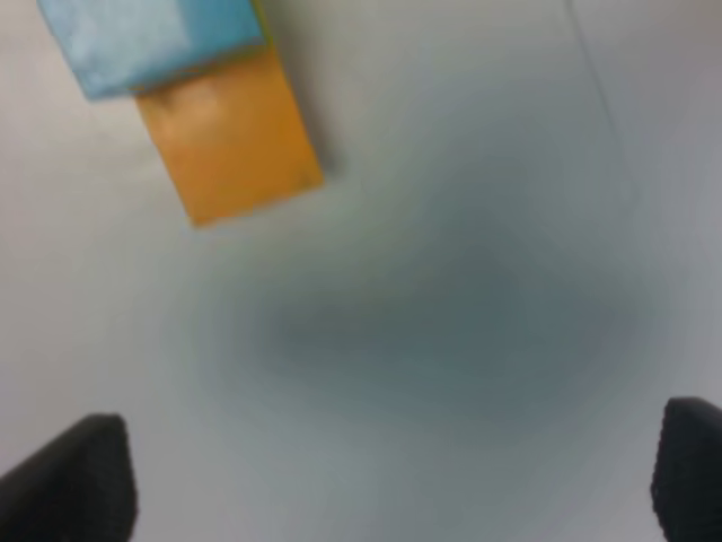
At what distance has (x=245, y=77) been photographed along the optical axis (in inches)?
8.09

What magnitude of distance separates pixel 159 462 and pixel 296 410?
0.162ft

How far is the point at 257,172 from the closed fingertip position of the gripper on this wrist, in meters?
0.12

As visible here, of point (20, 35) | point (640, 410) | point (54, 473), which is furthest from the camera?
point (640, 410)

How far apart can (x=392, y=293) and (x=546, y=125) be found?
80 mm

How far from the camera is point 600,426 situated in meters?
0.26

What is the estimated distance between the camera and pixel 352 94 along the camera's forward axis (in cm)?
22.9

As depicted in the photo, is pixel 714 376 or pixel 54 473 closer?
pixel 54 473

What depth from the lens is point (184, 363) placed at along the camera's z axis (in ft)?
0.75

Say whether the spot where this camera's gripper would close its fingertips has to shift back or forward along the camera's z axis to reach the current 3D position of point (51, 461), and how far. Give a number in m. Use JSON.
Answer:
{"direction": "back", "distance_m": 0.022}

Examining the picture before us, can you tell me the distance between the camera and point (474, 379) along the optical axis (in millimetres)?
250

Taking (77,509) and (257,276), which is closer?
(77,509)

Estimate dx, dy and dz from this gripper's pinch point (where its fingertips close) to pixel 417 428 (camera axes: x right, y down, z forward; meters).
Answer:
(0.017, 0.025, 0.129)

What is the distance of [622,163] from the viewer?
247 millimetres

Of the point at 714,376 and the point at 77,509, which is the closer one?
the point at 77,509

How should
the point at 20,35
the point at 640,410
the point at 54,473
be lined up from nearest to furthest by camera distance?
the point at 54,473 → the point at 20,35 → the point at 640,410

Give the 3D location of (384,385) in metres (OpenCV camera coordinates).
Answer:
(0.009, 0.040, 0.244)

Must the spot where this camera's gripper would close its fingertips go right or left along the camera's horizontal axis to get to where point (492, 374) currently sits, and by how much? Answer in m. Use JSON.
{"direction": "right", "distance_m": 0.045}

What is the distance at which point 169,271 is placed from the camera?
8.92 inches

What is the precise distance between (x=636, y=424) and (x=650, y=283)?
5.5 centimetres

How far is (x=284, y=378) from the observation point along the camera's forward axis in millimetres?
237

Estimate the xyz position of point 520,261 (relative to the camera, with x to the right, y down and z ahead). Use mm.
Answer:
(59, -5, 246)

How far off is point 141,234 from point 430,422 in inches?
4.78

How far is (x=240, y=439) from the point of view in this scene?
237 mm

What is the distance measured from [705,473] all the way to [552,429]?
0.16 m

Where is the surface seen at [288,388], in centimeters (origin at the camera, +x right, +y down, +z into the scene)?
(-2.5, 4.0, 23.8)

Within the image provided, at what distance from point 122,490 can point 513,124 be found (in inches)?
6.98
